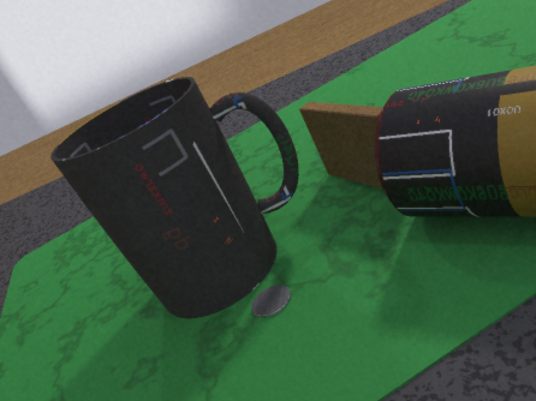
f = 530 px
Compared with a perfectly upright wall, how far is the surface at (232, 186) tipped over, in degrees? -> 2°.
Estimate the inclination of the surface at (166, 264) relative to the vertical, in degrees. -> 2°.
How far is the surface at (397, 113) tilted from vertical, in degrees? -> 67°.
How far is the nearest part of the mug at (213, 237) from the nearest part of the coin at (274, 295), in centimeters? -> 0.9 cm.
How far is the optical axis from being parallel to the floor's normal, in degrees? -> 64°.
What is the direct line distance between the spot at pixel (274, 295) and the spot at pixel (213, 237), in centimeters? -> 5.0 cm.
